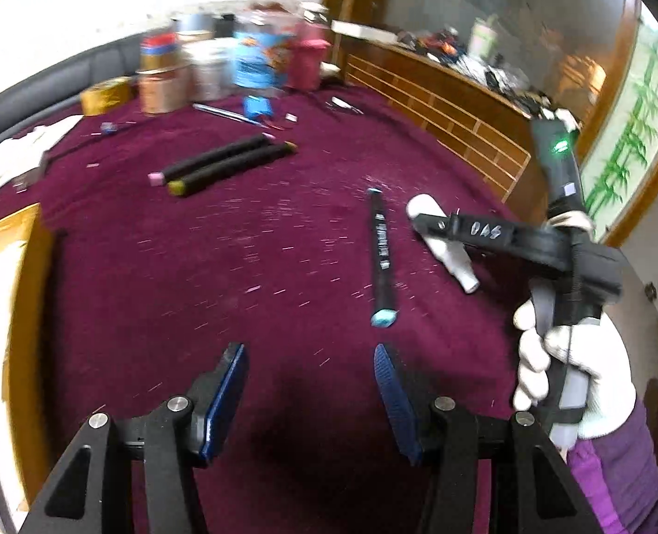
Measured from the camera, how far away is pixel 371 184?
1.012 ft

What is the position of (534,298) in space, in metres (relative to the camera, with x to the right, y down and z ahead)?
(0.132, 0.019, 0.149)

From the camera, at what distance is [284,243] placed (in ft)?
0.752

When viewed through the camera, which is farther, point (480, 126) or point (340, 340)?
point (480, 126)

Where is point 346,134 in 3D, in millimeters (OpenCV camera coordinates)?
(27, -190, 381)

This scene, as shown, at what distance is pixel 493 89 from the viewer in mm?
686

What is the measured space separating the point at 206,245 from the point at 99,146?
0.948 ft

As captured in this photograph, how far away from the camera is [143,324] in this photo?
0.526 ft

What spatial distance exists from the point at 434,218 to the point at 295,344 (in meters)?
0.152

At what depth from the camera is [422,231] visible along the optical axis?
246mm

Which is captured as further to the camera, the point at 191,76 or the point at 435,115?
the point at 435,115

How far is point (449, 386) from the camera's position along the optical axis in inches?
6.86

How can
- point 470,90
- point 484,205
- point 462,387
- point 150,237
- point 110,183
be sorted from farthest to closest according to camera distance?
point 470,90 > point 484,205 > point 110,183 > point 150,237 > point 462,387

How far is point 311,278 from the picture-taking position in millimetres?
212

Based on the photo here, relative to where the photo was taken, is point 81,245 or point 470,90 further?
point 470,90

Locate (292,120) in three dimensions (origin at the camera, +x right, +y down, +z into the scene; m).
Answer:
(-0.051, -0.214, 0.379)

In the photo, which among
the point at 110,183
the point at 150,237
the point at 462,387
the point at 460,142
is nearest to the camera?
the point at 462,387

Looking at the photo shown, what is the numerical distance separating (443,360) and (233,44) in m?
0.528

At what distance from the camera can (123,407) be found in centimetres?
12.3

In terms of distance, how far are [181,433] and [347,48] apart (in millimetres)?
1550

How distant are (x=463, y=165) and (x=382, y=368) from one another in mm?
390

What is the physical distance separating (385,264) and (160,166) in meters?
0.263

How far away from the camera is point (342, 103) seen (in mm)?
448
